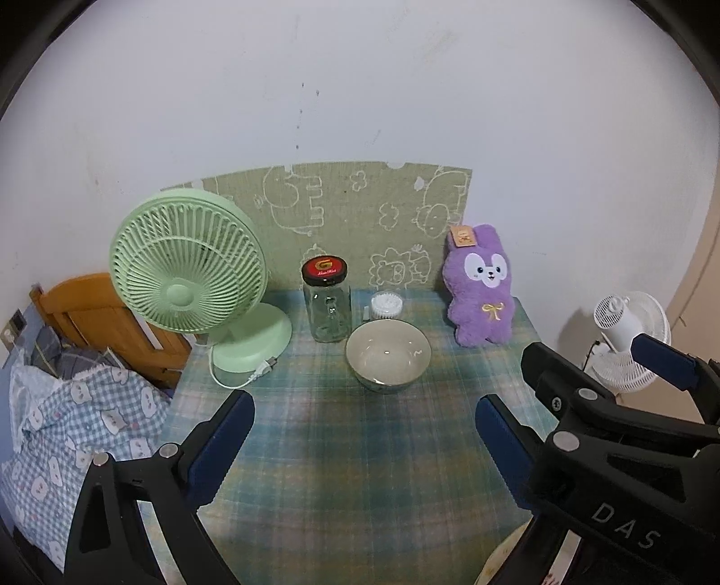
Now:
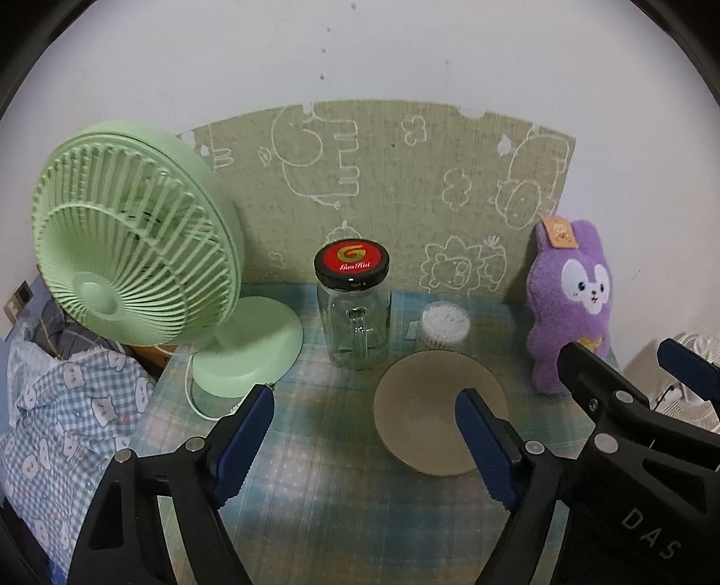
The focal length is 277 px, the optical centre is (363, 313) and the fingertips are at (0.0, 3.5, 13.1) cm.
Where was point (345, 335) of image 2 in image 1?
[322, 319]
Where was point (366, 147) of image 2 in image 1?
[327, 194]
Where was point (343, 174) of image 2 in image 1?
[312, 212]
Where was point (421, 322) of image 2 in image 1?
[371, 306]
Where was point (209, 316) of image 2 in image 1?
[245, 305]
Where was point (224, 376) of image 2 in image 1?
[240, 357]
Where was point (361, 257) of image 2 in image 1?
[330, 266]
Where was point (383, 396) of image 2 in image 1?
[352, 349]
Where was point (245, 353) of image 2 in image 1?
[252, 341]
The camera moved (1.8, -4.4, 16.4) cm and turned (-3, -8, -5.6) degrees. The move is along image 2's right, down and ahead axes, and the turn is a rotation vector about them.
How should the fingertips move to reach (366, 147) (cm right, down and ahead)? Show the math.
In image 1: (327, 194)
Lens distortion: too large to triangulate
Depth by eye ≈ 27.4 cm
Right of the camera ≈ 0.3 cm
Down from the camera ≈ -18.8 cm
From the fingertips = (right, down, depth) - fingertips = (0.3, -18.8, 27.4) - (0.0, 3.5, 13.1) = (0.3, -22.3, 14.3) cm
Between the fingers? no
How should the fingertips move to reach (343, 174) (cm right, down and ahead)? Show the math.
In image 1: (312, 212)
Lens distortion: too large to triangulate
Depth by eye ≈ 30.1 cm
Right of the camera ≈ -2.4 cm
Down from the camera ≈ -16.6 cm
From the fingertips = (right, down, depth) - fingertips = (-2.4, -16.6, 30.1) - (0.0, 3.5, 13.1) = (-2.4, -20.1, 17.0) cm
Between the fingers? no
